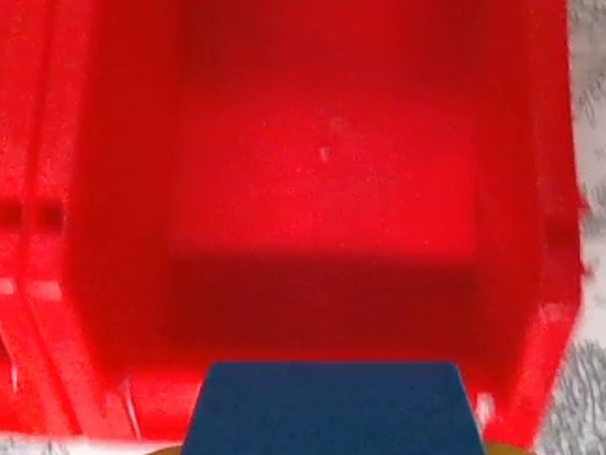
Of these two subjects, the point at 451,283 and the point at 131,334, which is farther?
the point at 451,283

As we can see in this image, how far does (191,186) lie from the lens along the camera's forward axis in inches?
9.43

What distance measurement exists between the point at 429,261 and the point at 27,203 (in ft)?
0.40

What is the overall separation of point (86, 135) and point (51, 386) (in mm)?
65

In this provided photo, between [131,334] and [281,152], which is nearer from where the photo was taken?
[131,334]

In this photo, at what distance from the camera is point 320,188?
0.776 ft

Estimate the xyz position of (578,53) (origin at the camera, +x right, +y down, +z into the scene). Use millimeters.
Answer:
(91, -58, 237)

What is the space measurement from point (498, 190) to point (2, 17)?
17.8cm

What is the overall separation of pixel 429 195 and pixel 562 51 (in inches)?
3.18

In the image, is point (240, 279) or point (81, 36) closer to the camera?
point (81, 36)

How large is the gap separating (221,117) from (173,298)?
0.06 meters

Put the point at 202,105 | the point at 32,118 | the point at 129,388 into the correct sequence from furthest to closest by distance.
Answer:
1. the point at 202,105
2. the point at 129,388
3. the point at 32,118

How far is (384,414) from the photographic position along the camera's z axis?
8.3 cm

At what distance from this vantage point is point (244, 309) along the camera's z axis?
0.23 meters

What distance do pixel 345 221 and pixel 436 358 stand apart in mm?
51

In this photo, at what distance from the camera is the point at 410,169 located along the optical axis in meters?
0.23

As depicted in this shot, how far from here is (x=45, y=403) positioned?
0.630ft

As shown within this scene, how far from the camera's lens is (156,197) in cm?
22.0

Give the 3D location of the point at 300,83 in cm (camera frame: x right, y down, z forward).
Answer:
(-0.1, -4.8, 24.1)

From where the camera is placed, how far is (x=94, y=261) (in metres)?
0.18

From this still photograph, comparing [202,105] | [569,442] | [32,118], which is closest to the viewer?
[32,118]

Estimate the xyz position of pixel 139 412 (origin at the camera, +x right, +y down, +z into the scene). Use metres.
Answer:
(-0.042, 0.048, 0.192)

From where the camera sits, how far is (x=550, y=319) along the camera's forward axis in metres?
0.15
